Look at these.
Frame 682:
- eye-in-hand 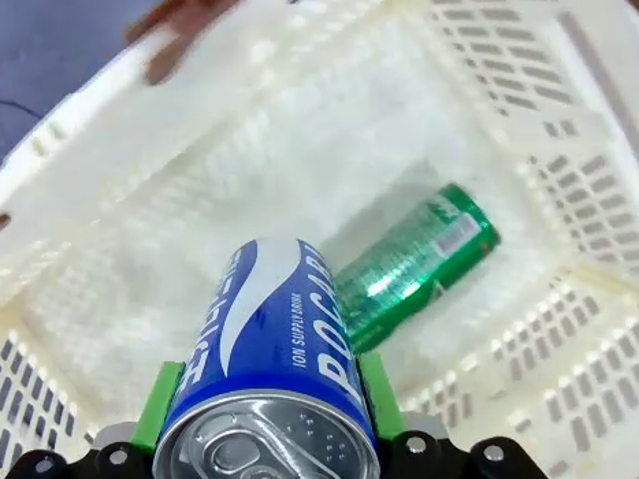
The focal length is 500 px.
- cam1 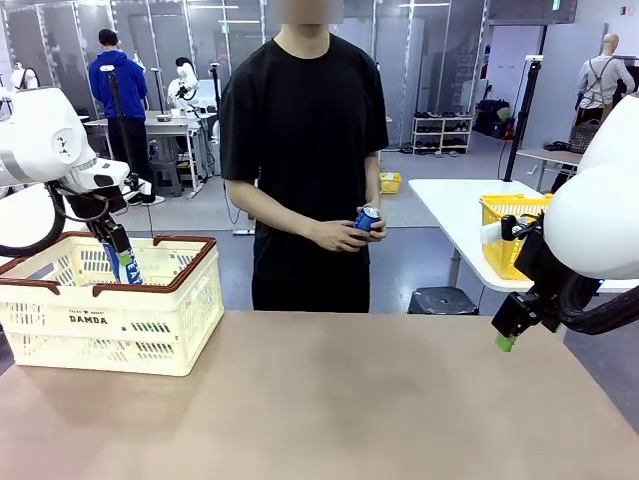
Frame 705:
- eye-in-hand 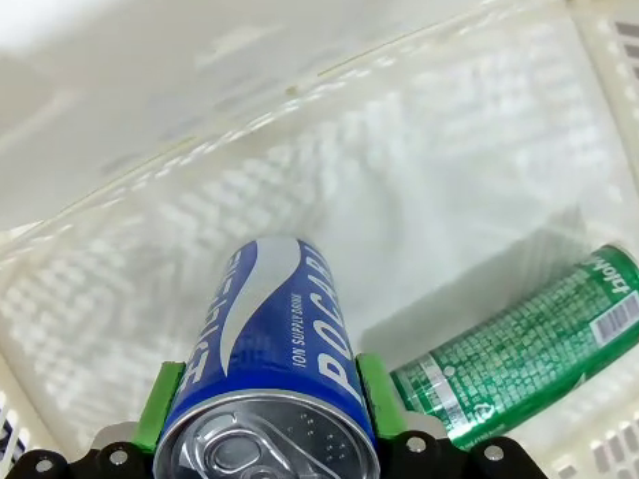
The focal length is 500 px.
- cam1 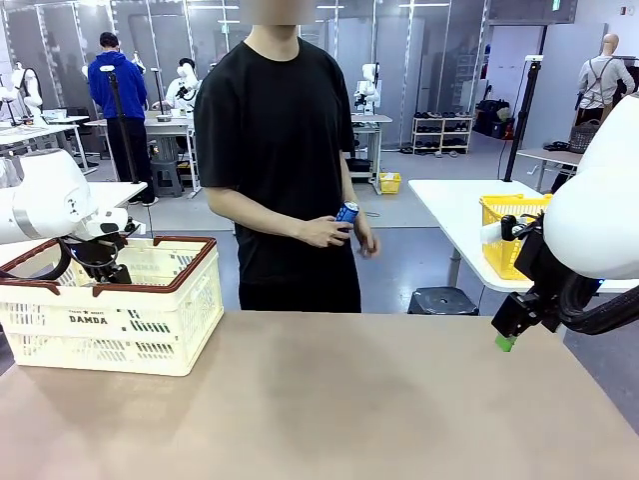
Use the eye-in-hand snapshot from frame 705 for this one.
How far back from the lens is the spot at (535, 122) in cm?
22.6 centimeters
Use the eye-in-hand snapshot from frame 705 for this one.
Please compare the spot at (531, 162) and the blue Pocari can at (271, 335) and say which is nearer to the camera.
The blue Pocari can at (271, 335)
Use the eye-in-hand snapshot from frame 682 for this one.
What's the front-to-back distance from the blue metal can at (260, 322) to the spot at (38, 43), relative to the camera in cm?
94.9 centimeters
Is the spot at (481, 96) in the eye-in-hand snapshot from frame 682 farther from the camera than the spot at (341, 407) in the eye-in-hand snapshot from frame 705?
Yes
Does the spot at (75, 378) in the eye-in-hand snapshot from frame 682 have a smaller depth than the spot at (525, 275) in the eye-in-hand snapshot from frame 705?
No
